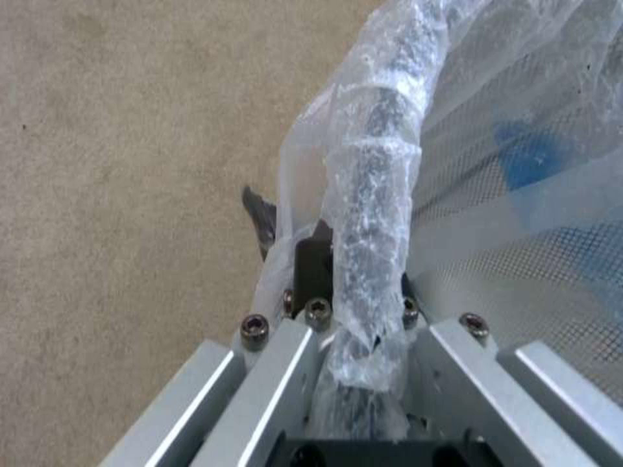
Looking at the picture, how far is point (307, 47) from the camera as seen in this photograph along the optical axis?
59.6cm

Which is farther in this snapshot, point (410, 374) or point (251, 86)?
point (251, 86)

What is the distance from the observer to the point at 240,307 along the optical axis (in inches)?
16.16

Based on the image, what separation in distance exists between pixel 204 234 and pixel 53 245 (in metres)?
0.18

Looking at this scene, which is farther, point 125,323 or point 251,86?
point 251,86

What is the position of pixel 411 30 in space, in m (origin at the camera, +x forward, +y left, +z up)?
(0.103, -0.032, 0.051)

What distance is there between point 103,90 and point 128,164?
0.375 ft

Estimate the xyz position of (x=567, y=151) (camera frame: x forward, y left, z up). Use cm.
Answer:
(18.7, -15.2, 3.8)

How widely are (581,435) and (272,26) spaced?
63.8 cm

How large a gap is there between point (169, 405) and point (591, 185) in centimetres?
23.4

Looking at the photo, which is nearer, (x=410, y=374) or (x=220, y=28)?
(x=410, y=374)

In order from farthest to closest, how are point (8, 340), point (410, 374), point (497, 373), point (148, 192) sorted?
point (148, 192)
point (8, 340)
point (410, 374)
point (497, 373)

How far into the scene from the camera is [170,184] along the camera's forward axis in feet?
1.46

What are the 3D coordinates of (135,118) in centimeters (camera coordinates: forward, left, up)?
(47.0, 26.6, 13.3)

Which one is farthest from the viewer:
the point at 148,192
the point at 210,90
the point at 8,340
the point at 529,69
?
the point at 210,90

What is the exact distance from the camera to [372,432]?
3.47 inches

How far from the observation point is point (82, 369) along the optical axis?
1.134ft

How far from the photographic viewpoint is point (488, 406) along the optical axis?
6.6 cm

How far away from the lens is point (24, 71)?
460 millimetres

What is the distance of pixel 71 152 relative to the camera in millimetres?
428

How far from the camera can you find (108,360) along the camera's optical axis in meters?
0.35

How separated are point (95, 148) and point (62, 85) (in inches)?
4.19

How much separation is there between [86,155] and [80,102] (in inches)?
3.05
